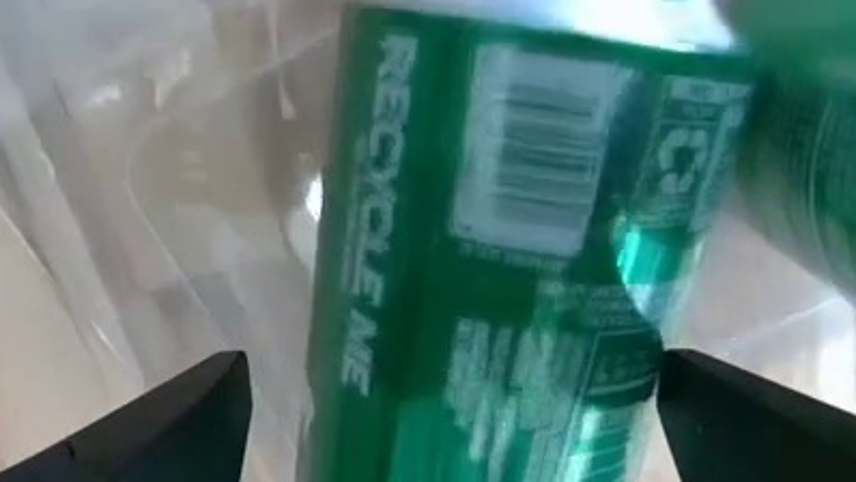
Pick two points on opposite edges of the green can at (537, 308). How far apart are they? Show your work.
Actual size ≈ 4.8 cm
Endpoints: (314, 279), (668, 326)
Apparent size = √((668 - 314)² + (326 - 279)²) = 357 px
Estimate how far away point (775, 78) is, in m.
0.103
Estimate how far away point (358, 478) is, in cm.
9.5
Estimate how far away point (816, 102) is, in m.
0.094
